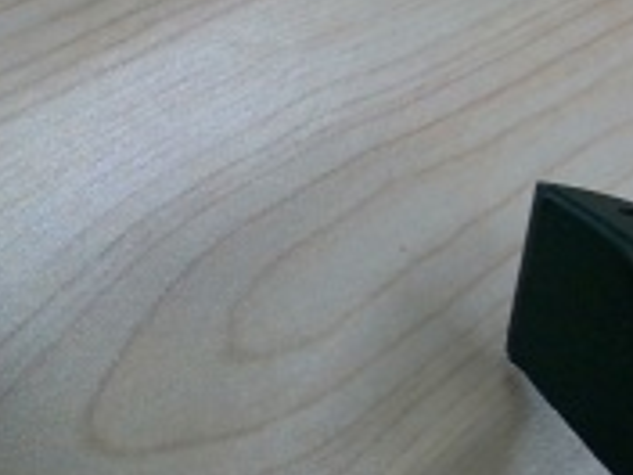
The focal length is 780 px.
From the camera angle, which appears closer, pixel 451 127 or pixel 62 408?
pixel 62 408

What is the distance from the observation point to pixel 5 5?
0.128 meters

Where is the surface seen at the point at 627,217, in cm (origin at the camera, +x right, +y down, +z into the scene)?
(3.2, -0.2, 9.2)

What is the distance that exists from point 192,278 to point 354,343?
0.025 meters

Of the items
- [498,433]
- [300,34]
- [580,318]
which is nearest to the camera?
[580,318]

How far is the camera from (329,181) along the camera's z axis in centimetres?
12.7

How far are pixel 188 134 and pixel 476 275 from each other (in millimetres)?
49

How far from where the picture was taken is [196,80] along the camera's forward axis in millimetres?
130

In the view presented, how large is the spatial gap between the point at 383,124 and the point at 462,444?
0.052 metres

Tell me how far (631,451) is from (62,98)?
9.1 centimetres

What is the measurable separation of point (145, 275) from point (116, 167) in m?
0.019

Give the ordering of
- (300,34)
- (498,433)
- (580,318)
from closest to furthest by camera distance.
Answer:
(580,318) < (498,433) < (300,34)

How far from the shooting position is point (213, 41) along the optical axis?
5.30 inches

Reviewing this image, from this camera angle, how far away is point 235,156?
125 millimetres

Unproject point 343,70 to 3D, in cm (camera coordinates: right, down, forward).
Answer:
(0.4, -2.9, 13.8)

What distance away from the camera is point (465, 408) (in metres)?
0.114

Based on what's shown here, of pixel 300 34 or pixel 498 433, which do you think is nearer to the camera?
pixel 498 433

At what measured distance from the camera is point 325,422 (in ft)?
0.355

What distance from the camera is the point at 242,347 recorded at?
0.110 meters

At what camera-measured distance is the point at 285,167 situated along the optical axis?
126 mm

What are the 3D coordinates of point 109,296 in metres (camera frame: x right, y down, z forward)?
(-0.030, 0.009, 0.109)

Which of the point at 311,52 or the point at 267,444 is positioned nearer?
the point at 267,444
